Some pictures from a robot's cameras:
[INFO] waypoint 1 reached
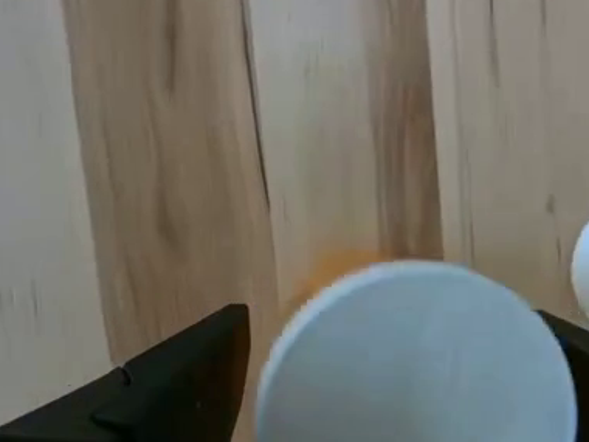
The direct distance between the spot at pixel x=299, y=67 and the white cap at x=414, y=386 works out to 8.9 cm.
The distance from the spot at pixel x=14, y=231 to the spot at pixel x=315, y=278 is 7.4 cm.
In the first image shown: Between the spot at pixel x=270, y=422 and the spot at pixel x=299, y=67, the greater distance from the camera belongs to the spot at pixel x=299, y=67.
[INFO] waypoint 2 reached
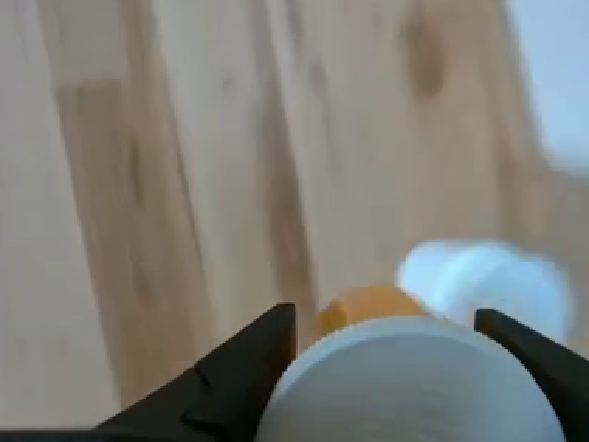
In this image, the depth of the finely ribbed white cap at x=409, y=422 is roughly 6.4 cm.
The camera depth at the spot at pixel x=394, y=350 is 6.6 cm.
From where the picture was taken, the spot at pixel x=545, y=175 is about 22.2 cm away.
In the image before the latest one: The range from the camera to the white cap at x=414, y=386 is 6.4 cm.
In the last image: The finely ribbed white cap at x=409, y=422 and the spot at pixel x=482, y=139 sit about 18.2 cm from each other.
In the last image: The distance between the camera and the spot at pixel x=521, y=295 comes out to 14.8 cm.
